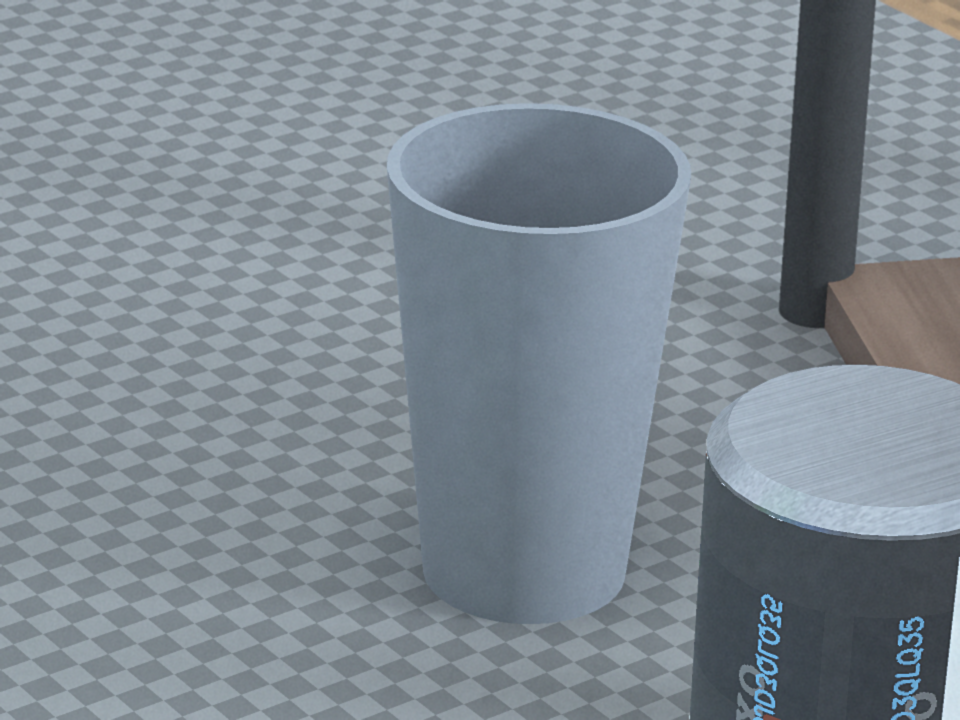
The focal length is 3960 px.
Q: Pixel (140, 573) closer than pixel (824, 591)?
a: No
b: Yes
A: a
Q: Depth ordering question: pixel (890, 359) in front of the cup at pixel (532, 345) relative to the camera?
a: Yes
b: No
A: b
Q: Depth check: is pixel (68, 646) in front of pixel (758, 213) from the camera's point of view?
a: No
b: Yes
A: b
